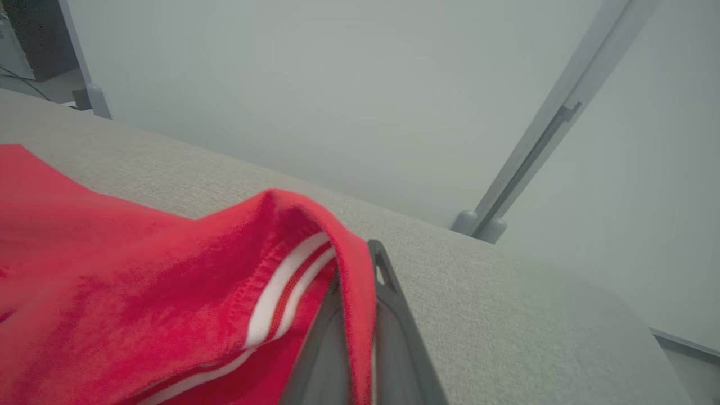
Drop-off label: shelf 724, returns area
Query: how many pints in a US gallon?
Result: There are 8 pints in a US gallon.
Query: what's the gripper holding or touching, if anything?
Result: red cloth with white stripes
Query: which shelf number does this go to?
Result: shelf 724
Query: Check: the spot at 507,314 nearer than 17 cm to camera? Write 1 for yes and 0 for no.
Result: 0
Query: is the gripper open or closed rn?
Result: It looks closed, with the fingertips brought together.
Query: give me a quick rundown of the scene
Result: A red piece of fabric with white stripes is bunched up on the left and draped over the gripper's tip. Below it is a speckled, light grey-beige surface with a rounded corner. Pale panels with grey frames stand behind it.
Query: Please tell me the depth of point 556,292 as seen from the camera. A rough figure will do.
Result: Approx. 27 cm
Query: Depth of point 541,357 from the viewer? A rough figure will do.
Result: Approx. 21 cm
